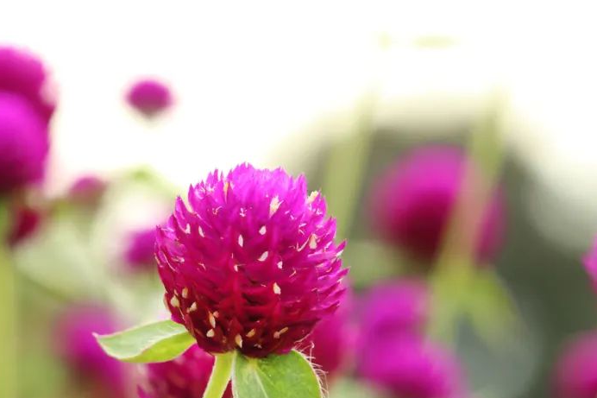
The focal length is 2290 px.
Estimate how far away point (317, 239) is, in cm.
27.8
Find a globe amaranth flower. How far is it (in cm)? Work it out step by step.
Position in the image: (250, 262)
Edges: (229, 173), (272, 354)
Apparent size = sqrt((272 - 229)^2 + (354 - 173)^2) = 186 px
Physical size ≈ 2.2 cm
Depth = focal length * physical size / apparent size = 2290 * 2.2 / 186 = 27.1 cm
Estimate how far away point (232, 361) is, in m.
0.277
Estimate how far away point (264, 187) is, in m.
0.276
